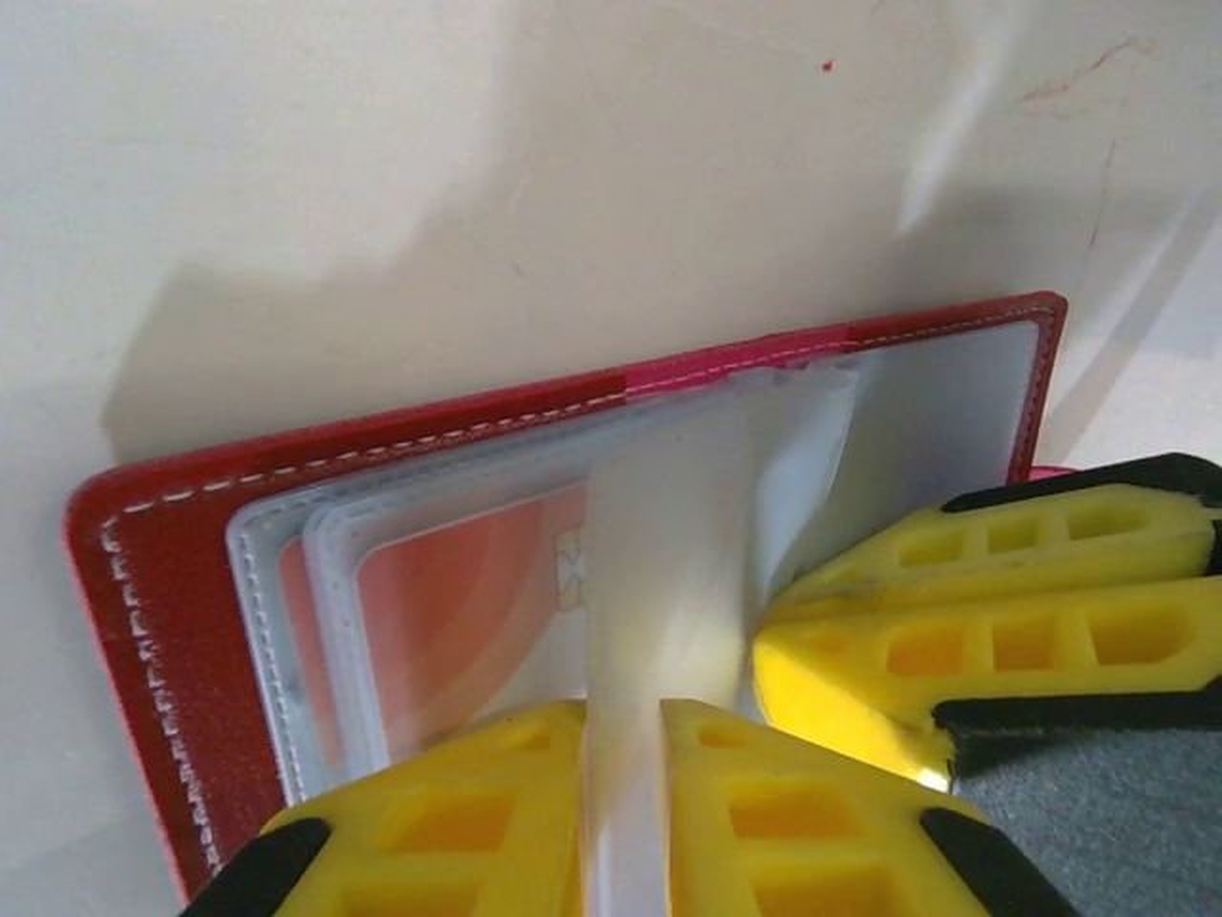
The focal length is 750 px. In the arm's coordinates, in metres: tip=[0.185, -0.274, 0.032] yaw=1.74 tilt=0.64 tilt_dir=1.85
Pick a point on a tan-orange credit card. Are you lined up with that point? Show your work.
Tan-orange credit card: pixel (468, 612)
Where the gripper would land if lowered straight down: (597, 711)
Gap right in the image: about -0.016 m
Gap up in the image: about 0.021 m
Image right, in the arm's axes = (cos(yaw), sin(yaw)) = (cos(1.74), sin(1.74)) = (-0.168, 0.986)
Image up, in the arm's axes = (-sin(yaw), cos(yaw)) = (-0.986, -0.168)
Move = gap right * image right + gap up * image up = -0.016 * (-0.168, 0.986) + 0.021 * (-0.986, -0.168) = (-0.018, -0.019) m
New position = tip + move = (0.185, -0.274) + (-0.018, -0.019) = (0.167, -0.293) m
Distance to move = sqrt((-0.018)^2 + (-0.019)^2) = 0.026 m
Lined up (within 0.02 m)? 0.026 >= 0.02, so no
